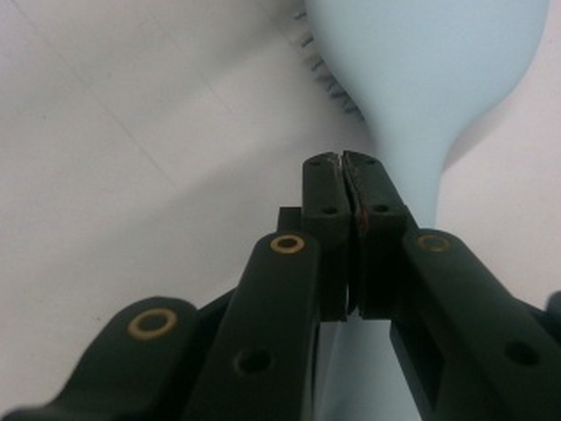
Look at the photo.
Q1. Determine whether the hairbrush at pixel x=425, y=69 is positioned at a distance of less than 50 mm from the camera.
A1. no

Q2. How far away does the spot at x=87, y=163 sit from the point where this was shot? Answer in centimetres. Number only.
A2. 12.6

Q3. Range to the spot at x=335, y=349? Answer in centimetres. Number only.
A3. 9.5

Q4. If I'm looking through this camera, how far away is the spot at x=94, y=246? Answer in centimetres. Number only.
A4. 12.6

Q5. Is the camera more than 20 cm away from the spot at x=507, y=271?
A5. no

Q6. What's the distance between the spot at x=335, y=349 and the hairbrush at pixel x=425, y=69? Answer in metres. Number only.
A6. 0.072

